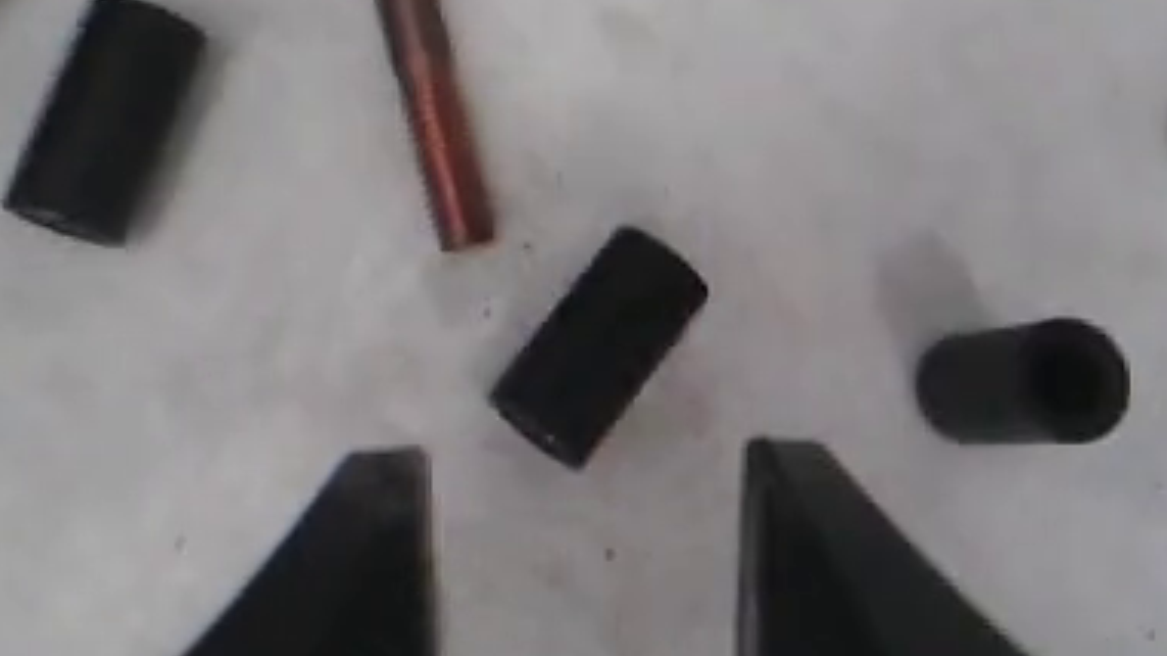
Along whichever side is longest, how long is the black sleeve?
A. 0.065 m B. 0.045 m C. 0.031 m
=> C
I'm curious how wide the black sleeve is.
A. 0.088 m B. 0.027 m C. 0.048 m D. 0.015 m
=> D
Depth estimate for the black sleeve, please.
A. 0.095 m B. 0.191 m C. 0.047 m
=> B
